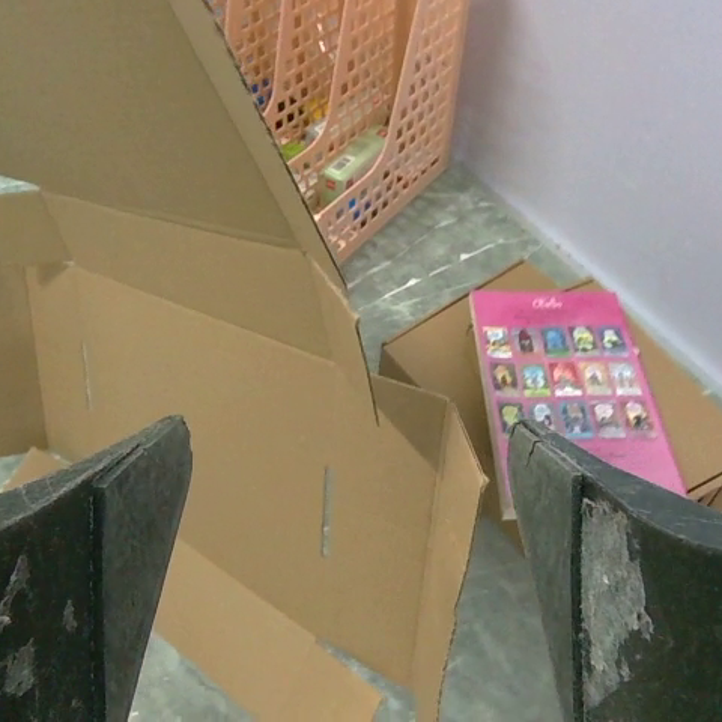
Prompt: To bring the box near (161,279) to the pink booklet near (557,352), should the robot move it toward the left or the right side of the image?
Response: right

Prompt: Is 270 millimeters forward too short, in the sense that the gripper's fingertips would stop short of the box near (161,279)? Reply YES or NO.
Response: NO

